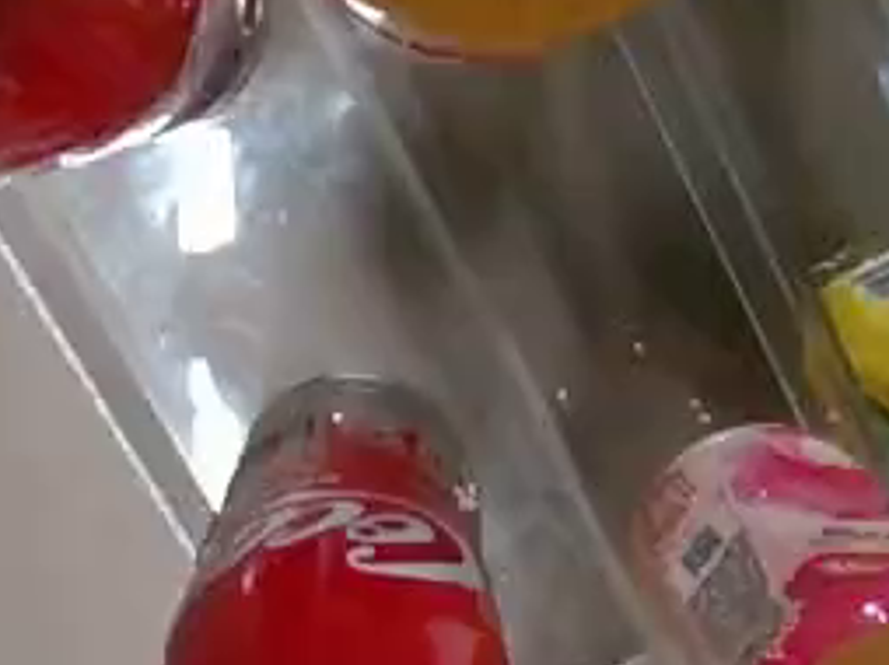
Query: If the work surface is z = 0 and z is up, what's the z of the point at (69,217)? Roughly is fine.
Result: 0.16 m
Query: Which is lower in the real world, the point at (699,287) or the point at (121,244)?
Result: the point at (699,287)
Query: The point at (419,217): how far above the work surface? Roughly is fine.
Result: 0.15 m
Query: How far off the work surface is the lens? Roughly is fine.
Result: 0.44 m
